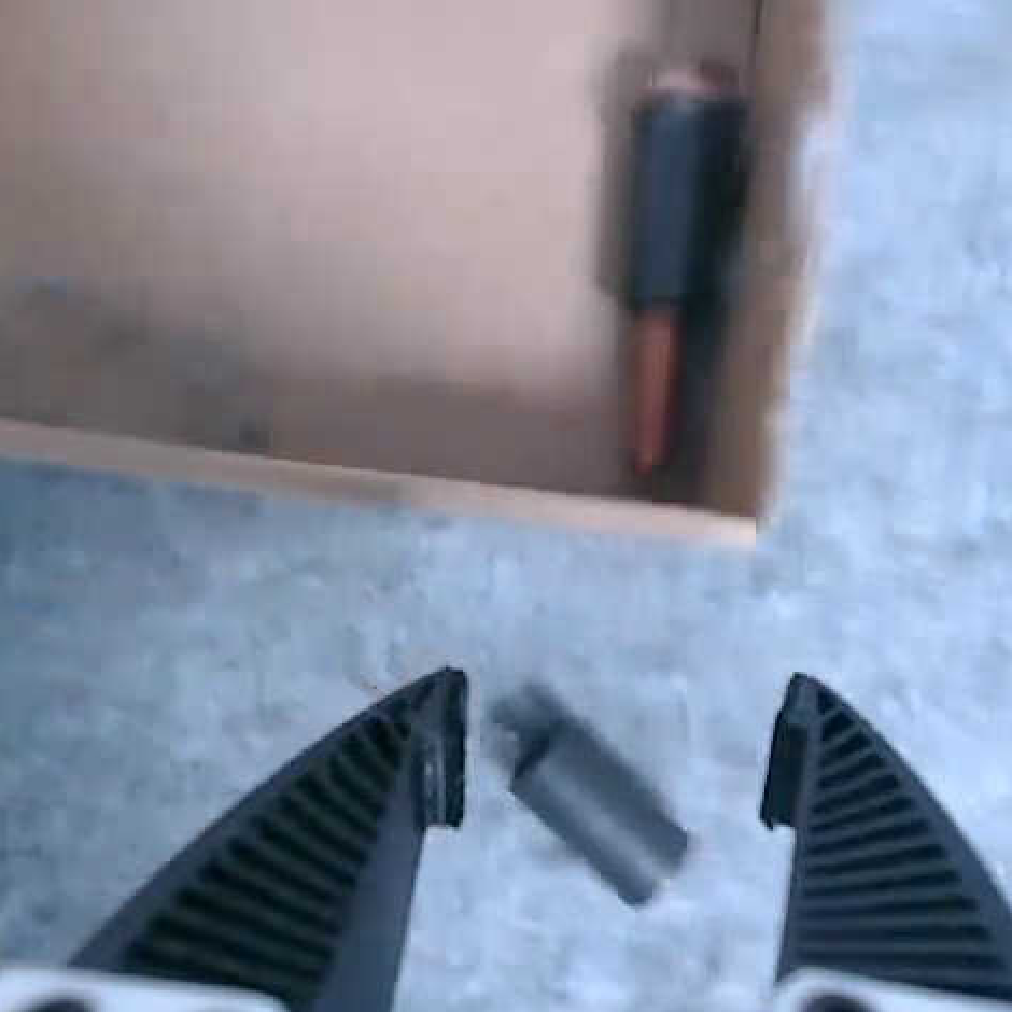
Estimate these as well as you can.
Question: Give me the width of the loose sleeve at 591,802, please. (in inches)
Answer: 0.7 inches

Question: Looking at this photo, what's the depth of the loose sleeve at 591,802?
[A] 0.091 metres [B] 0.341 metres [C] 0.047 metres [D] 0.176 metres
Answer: D

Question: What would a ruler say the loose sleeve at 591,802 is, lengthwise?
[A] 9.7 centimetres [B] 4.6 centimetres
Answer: B

